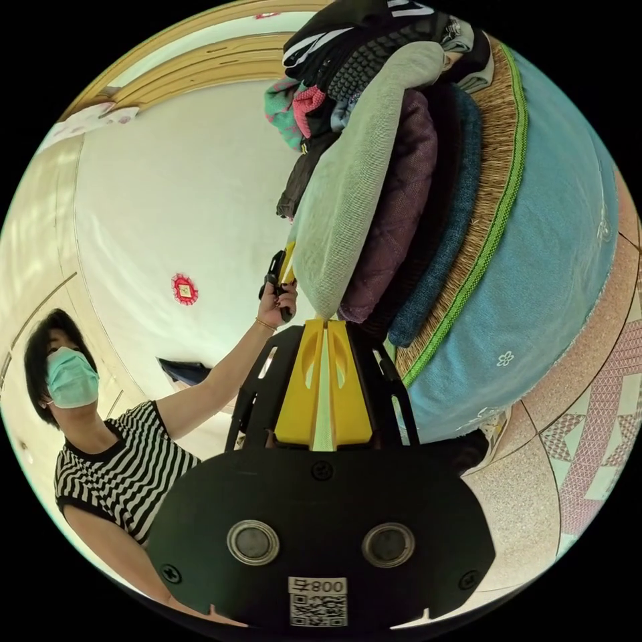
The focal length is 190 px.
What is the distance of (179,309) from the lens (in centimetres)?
121.2

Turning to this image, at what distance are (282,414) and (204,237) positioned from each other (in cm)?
123.5

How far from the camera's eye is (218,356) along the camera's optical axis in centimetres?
159.1

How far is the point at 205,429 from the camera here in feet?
8.417

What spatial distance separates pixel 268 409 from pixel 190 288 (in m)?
1.429

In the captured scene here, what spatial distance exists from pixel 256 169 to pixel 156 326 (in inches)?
58.17

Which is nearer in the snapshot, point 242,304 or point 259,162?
point 259,162

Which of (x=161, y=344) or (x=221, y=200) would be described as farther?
(x=161, y=344)

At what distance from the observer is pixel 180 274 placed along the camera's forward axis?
1.037 m

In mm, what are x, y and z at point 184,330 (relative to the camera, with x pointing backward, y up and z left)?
(-1350, -23, 1183)

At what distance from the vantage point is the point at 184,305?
3.956ft

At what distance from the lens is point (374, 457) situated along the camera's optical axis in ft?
0.155

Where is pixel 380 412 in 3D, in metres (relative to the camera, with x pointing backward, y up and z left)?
(-0.066, -0.033, -0.022)

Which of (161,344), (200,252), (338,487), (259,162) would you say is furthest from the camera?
(161,344)

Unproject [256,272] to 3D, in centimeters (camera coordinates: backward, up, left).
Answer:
(-114.1, 35.3, 42.9)

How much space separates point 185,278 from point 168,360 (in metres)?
1.073

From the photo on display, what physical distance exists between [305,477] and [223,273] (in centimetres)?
130.1

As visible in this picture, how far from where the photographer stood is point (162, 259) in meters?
0.934

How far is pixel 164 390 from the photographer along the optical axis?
1.972 meters

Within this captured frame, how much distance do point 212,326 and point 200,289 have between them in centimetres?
34.6

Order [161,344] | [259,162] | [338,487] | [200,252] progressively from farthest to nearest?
[161,344] > [200,252] > [259,162] > [338,487]

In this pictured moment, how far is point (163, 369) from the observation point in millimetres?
1573
